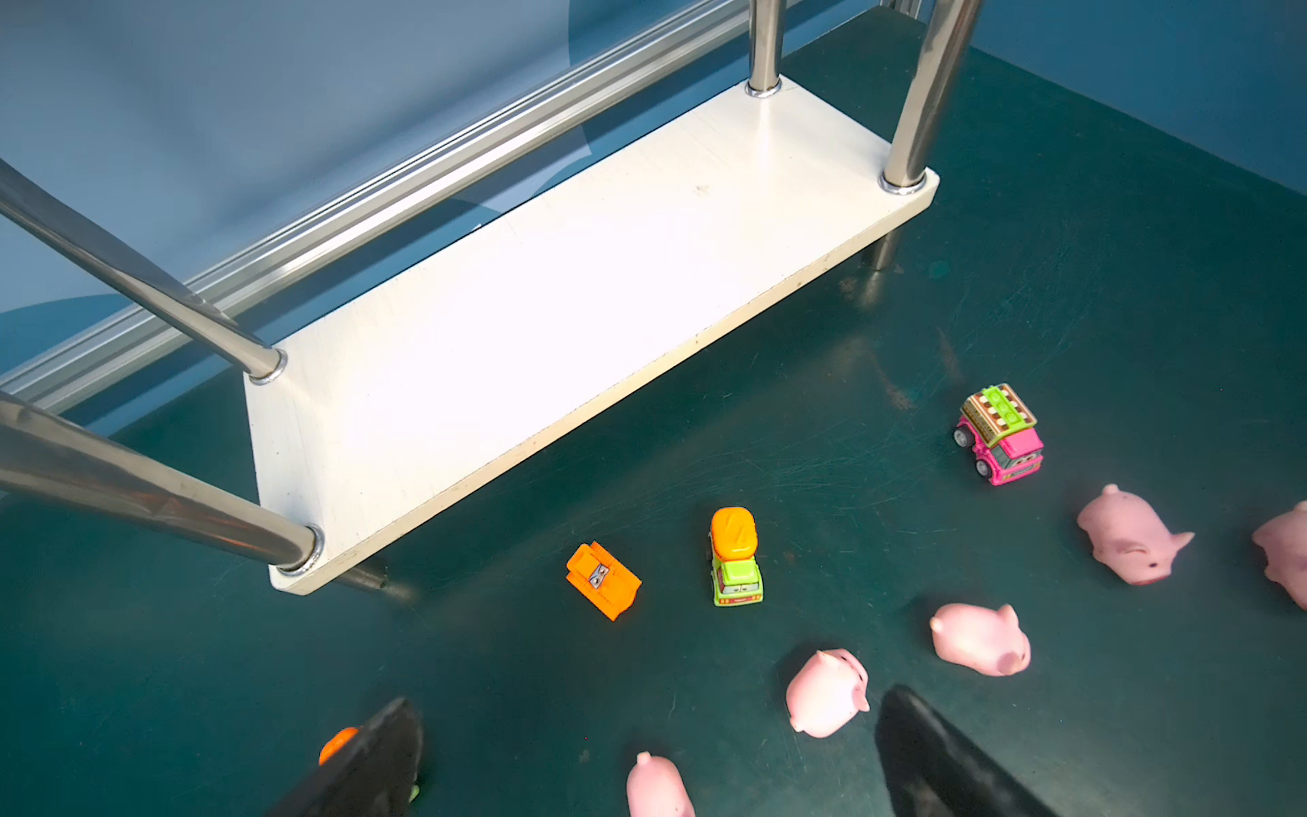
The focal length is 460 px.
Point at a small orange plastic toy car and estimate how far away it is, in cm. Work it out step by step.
Position in the image: (606, 583)
Edges: (575, 553), (630, 605)
Size in pixels = sqrt((630 - 575)**2 + (605 - 553)**2) = 76 px
Actual size ~ 4.5 cm
Distance from the camera = focal length * actual size / size in pixels = 460 * 4.5 / 76 = 27.2 cm
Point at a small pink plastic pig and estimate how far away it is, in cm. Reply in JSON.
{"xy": [1137, 546], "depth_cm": 24.1}
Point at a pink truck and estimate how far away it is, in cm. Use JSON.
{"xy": [996, 427], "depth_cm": 27.0}
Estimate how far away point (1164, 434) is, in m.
0.285
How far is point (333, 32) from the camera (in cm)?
33.4
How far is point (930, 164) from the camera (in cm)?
40.8
